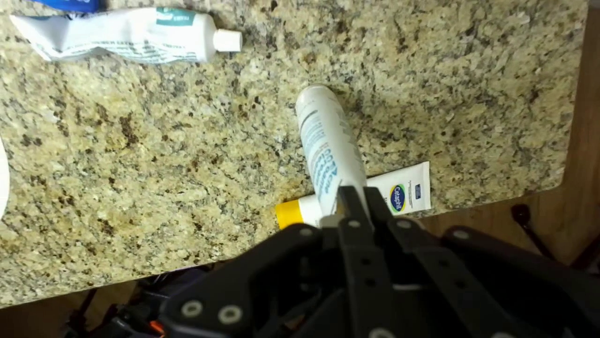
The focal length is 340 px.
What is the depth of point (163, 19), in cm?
24.9
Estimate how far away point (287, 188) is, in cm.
36.0
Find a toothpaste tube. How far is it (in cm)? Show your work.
Location: (136, 35)
Edge pixels: (22, 35), (242, 35)
Apparent span = 242 - 22 = 220 px
Physical span ~ 15.7 cm
Distance = focal length * physical span / apparent span = 340 * 15.7 / 220 = 24.3 cm
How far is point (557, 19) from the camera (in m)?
0.28
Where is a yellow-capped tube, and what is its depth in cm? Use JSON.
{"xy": [408, 188], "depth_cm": 35.2}
